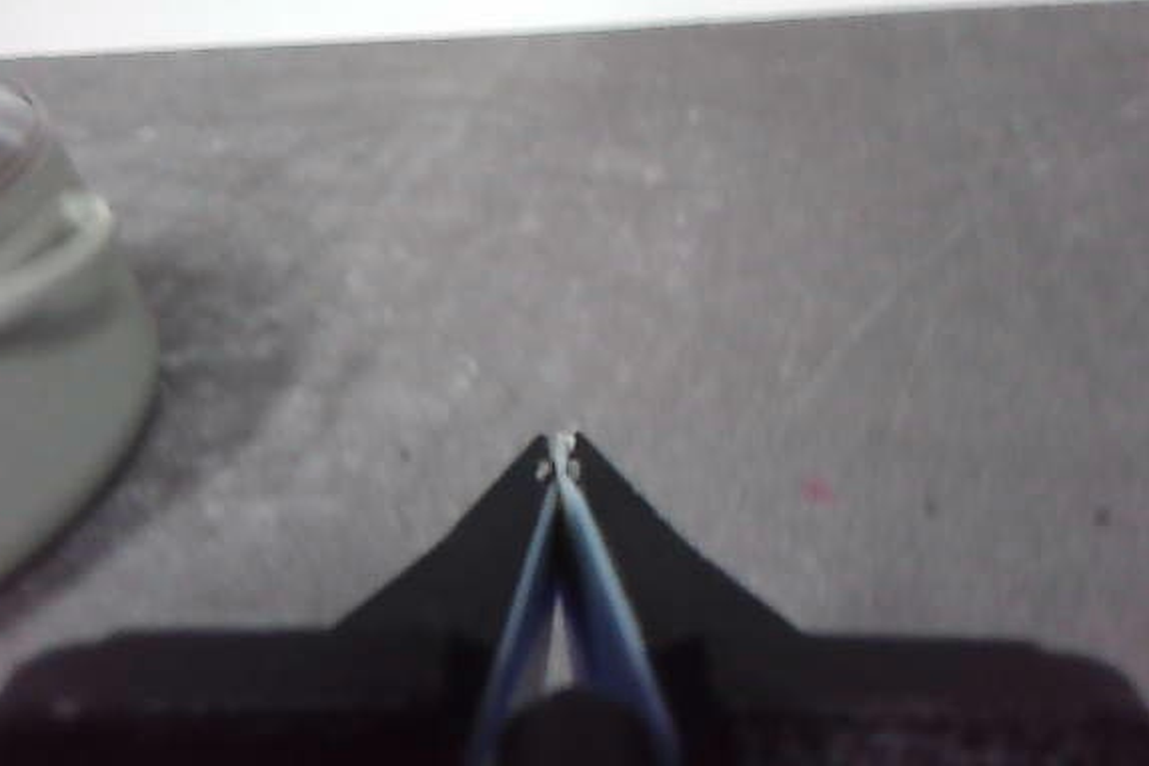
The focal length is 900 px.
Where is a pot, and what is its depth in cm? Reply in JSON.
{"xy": [5, 387], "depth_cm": 29.3}
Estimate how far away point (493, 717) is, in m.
0.079
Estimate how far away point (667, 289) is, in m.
0.434
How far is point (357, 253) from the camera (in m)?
0.501
